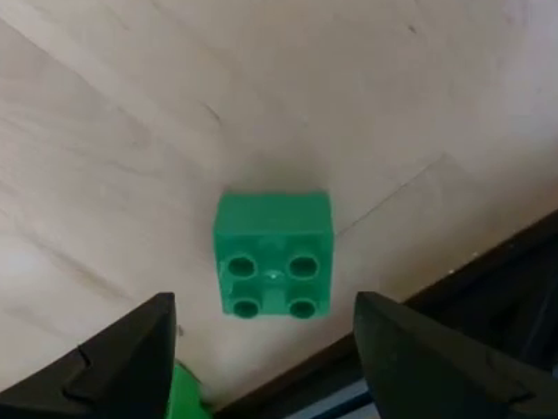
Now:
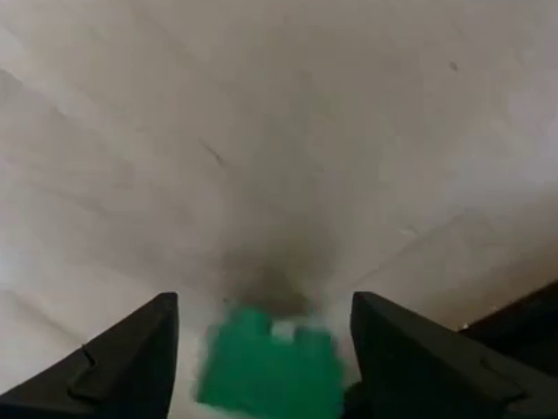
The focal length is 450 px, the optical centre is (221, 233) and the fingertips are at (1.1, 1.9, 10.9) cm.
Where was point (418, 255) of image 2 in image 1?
[401, 203]
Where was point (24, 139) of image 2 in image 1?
[62, 111]
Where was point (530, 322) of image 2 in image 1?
[507, 265]
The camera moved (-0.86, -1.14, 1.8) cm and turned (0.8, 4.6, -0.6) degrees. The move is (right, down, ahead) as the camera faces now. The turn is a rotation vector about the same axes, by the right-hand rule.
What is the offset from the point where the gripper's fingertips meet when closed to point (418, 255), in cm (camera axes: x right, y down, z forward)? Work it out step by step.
In image 1: (401, 203)
Lens distortion: small
With the camera's turn undone = (401, 203) rotated by (-0.8, -4.6, 0.6) degrees = (360, 212)
Parallax in x = 360 - 418 = -58 px
Pixels from centre = 360 - 221 = 139 px
Depth = (focal length · move right - pixels from centre · move ahead) / parallax = (450 · (-0.86) - 139 · 1.8) / (-58) = (-387 - 250.2) / (-58) = -637.2 / (-58) = 11.0 cm
Right of the camera = (x - centre x) · depth / focal length = (418 - 221) · 11.0 / 450 = 4.8 cm
Down from the camera = (y - centre y) · depth / focal length = (255 - 233) · 11.0 / 450 = 0.5 cm
Offset = (right, down, depth) - fingertips = (4.8, 0.5, 11.0) - (1.1, 1.9, 10.9) = (3.7, -1.4, 0.1) cm
Between the fingers? maybe
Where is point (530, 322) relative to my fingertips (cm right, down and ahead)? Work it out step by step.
In image 1: (507, 265)
Lens distortion: small
With the camera's turn undone = (507, 265) rotated by (-0.8, -4.6, 0.6) degrees = (459, 272)
Parallax in x = 459 - 530 = -71 px
Pixels from centre = 459 - 221 = 238 px
Depth = (focal length · move right - pixels from centre · move ahead) / parallax = (450 · (-0.86) - 238 · 1.8) / (-71) = (-387 - 428.4) / (-71) = -815.4 / (-71) = 11.5 cm
Right of the camera = (x - centre x) · depth / focal length = (530 - 221) · 11.5 / 450 = 7.9 cm
Down from the camera = (y - centre y) · depth / focal length = (322 - 233) · 11.5 / 450 = 2.3 cm
Offset = (right, down, depth) - fingertips = (7.9, 2.3, 11.5) - (1.1, 1.9, 10.9) = (6.8, 0.4, 0.6) cm
Between the fingers? no
